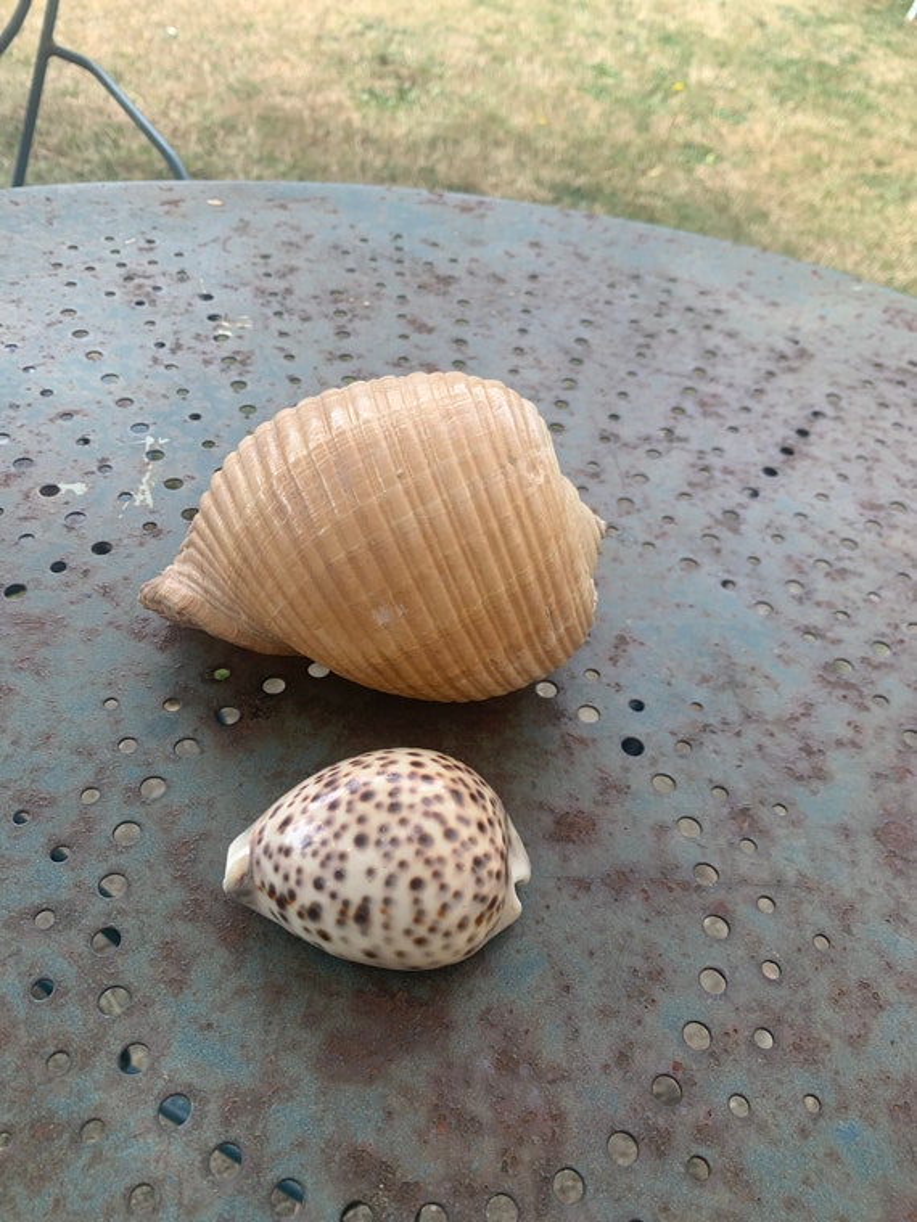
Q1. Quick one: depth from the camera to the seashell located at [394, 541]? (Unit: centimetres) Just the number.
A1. 36.0

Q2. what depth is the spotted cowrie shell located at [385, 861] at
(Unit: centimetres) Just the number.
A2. 32.5

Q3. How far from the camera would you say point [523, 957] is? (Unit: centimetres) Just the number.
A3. 35.2

